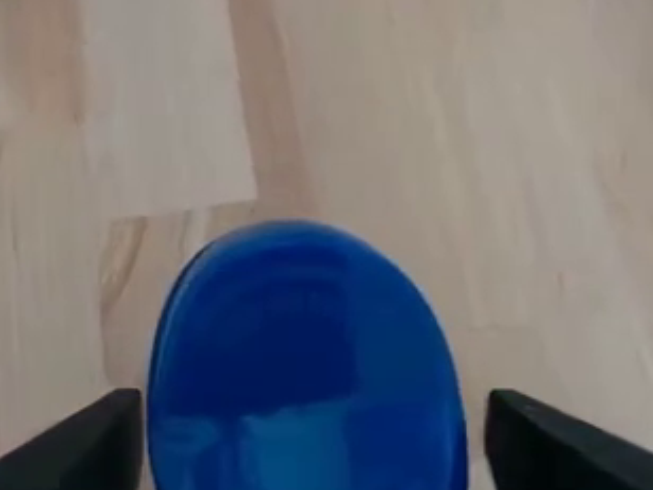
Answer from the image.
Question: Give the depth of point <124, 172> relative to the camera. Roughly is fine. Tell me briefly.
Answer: The scene depth at point <124, 172> is 19 centimetres.

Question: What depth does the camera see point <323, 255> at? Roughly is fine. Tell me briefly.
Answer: The distance between the lens and point <323, 255> is 11 centimetres.

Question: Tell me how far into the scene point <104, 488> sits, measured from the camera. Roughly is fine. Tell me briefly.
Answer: The depth of point <104, 488> is 8 centimetres.

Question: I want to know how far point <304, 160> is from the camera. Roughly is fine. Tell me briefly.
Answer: Point <304, 160> sits 20 centimetres from the camera.

